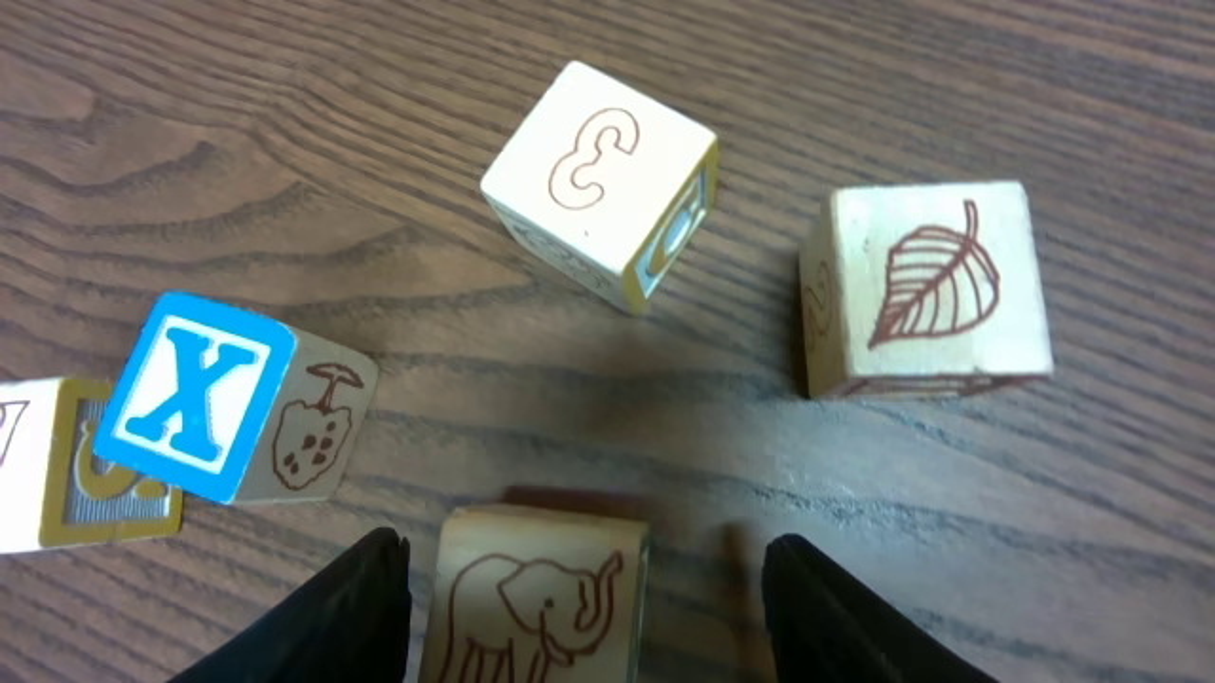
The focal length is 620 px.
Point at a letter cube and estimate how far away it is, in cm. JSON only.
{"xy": [78, 501], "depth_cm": 10.8}
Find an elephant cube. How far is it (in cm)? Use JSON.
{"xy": [538, 598], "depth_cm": 8.9}
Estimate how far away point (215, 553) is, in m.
0.127
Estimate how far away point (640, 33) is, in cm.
14.3
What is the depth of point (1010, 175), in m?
0.124
